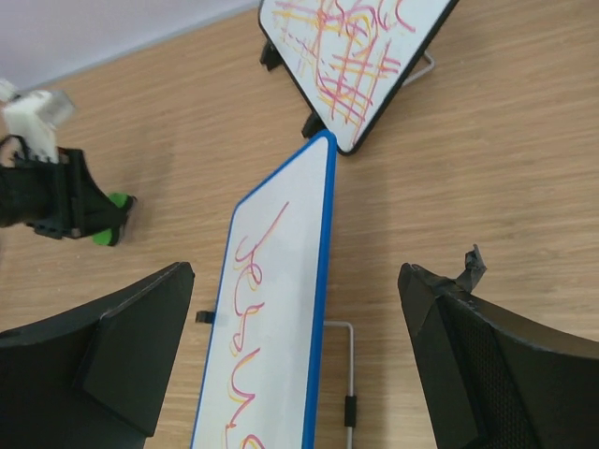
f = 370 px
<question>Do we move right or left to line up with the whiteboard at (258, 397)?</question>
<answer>left</answer>
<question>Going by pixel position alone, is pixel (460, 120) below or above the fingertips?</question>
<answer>above</answer>
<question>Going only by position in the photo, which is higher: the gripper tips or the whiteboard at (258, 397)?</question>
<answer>the gripper tips</answer>
